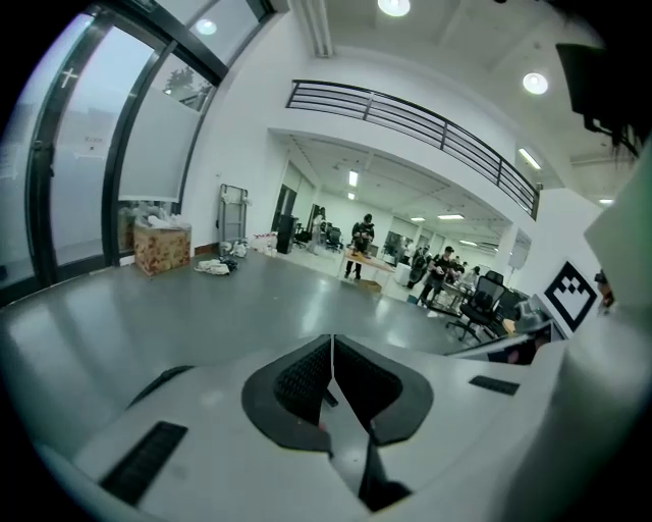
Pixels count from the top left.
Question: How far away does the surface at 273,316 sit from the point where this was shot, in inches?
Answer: The depth is 52.9 inches.

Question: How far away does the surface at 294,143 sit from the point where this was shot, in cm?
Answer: It's about 320.2 centimeters away.

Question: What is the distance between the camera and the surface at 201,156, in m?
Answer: That's 1.379 meters.

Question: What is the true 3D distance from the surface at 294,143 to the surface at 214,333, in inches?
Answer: Roughly 161.1 inches in a straight line.

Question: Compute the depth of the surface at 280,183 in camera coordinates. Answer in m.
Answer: Around 3.568 meters.

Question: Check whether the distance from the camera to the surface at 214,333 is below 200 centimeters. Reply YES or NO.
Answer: YES.

